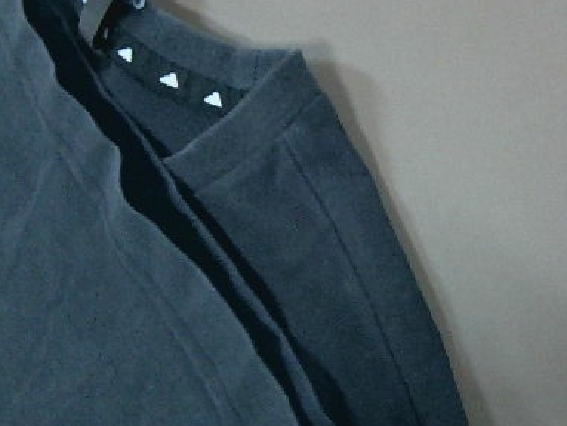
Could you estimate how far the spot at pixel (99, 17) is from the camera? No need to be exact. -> 24cm
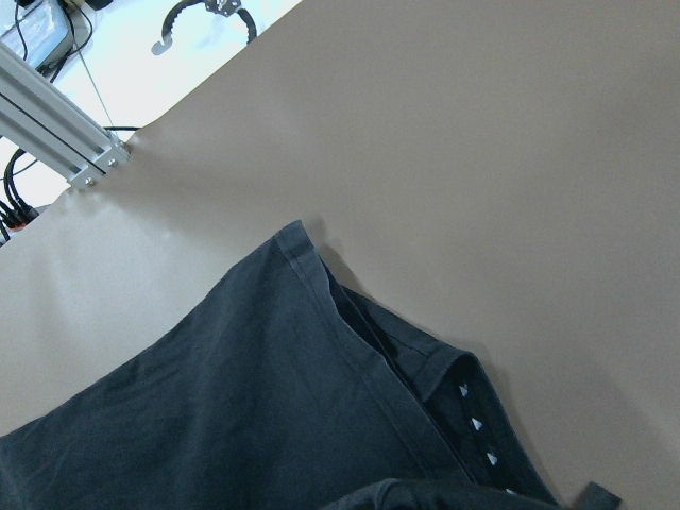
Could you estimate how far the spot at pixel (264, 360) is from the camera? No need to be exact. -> 36cm
